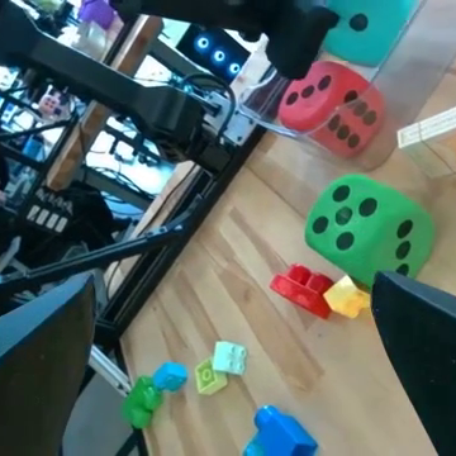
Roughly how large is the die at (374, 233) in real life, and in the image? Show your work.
Real span ~ 10.5 cm
Edges: (320, 198), (421, 265)
Span in pixels = sqrt((421 - 320)**2 + (265 - 198)**2) = 121 px
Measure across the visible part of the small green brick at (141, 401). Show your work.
Real span ~ 4.4 cm
Edges: (129, 394), (155, 410)
Span in pixels = sqrt((155 - 129)**2 + (410 - 394)**2) = 31 px
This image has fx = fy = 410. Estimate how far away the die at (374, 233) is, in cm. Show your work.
Depth = focal length * real span / span in pixels = 410 * 10.5 / 121 = 35.6 cm
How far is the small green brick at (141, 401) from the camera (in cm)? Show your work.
Depth = focal length * real span / span in pixels = 410 * 4.4 / 31 = 58.2 cm
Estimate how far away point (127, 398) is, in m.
0.595
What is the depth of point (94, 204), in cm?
192.9
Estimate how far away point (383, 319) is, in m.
0.101
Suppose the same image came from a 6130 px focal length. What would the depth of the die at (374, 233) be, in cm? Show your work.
Depth = focal length * real span / span in pixels = 6130 * 10.5 / 121 = 531.9 cm
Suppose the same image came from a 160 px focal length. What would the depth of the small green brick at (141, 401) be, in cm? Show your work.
Depth = focal length * real span / span in pixels = 160 * 4.4 / 31 = 22.7 cm
